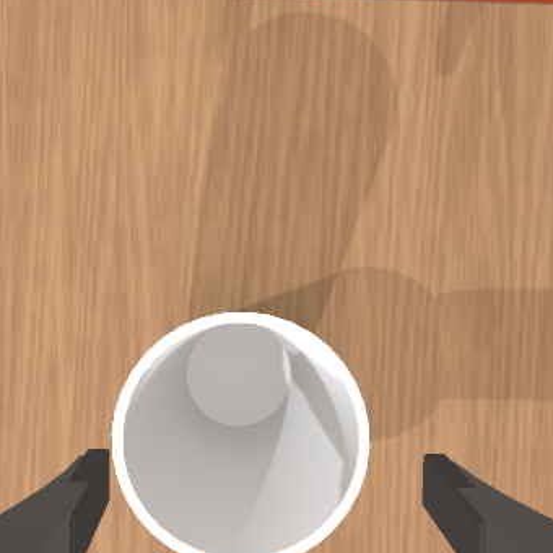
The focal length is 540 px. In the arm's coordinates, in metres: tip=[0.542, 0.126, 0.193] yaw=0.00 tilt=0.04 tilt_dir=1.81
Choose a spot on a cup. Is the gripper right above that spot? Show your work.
Cup: at (241, 439)
Going straight down, the gripper lands at: (253, 382)
Error right in the picture ≈ -0.004 m
Error up in the picture ≈ -0.020 m
Picture right, in the arm's axes = (cos(yaw), sin(yaw)) = (cos(0.00), sin(0.00)) = (1.000, 0.000)
Picture up, in the arm's axes = (-sin(yaw), cos(yaw)) = (0.000, 1.000)
Move = error right * picture right + error up * picture up = -0.004 * (1.000, 0.000) + (-0.020) * (0.000, 1.000) = (-0.004, -0.020) m
Goal = tip + move = (0.542, 0.126) + (-0.004, -0.020) = (0.538, 0.106) m
Distance to move = sqrt((-0.004)^2 + (-0.020)^2) = 0.02040 m
Lined up (within 0.02 m)? 0.02040 >= 0.02, so no
